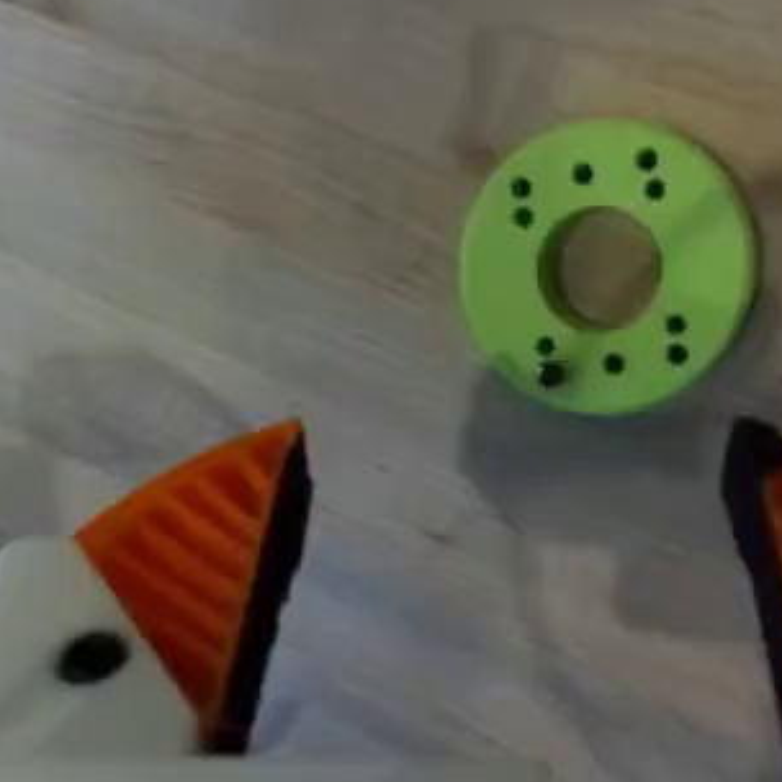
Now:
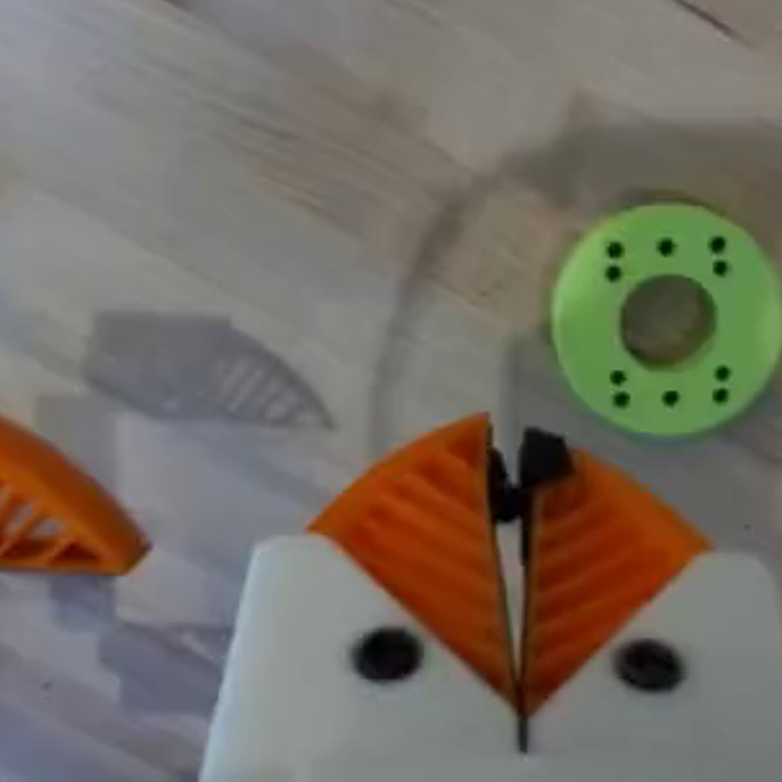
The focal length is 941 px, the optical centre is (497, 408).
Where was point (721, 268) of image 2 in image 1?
[655, 190]
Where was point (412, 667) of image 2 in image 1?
on the gripper
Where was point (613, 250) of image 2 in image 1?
[519, 189]
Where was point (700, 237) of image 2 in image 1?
[626, 155]
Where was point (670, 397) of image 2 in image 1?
[612, 363]
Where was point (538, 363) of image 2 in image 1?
[463, 348]
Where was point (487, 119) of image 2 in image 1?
[378, 78]
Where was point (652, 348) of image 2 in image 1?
[595, 308]
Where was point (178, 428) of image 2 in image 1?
[116, 472]
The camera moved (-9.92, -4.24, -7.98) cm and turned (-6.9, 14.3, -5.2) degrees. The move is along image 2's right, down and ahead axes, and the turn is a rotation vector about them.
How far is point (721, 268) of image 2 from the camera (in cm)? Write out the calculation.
Match in image 1: (655, 190)
Lens distortion: small
With the camera's turn undone = (655, 190) rotated by (6.9, -14.3, 5.2) degrees = (445, 75)
Shift in x = 445 − 721 = -276 px
Pixels from centre = 445 − 497 = -52 px
Depth = (focal length × move right − pixels from centre × move ahead) / shift = (941 × (-9.92) − (-52) × (-7.98)) / (-276) = (-9334.72 − 414.96) / (-276) = -9749.68 / (-276) = 35.3 cm
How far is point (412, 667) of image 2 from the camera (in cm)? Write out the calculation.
Match in image 1: it moves with the camera, so can't triangulate
Depth ≈ 14.1 cm
